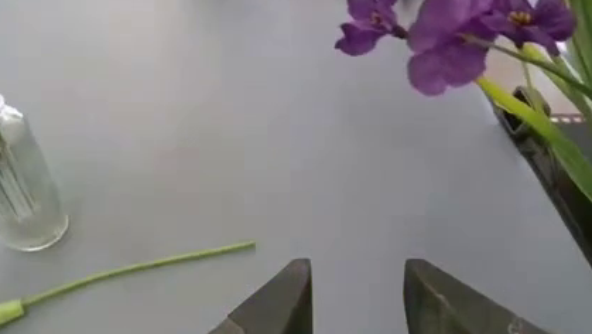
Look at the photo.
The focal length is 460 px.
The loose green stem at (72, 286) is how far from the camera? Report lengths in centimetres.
36.0 centimetres
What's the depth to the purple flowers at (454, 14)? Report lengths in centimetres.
13.6 centimetres
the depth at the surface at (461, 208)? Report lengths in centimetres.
47.6 centimetres
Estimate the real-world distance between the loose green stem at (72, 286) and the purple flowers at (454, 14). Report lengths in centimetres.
34.4 centimetres
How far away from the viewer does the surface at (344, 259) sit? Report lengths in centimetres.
41.2 centimetres
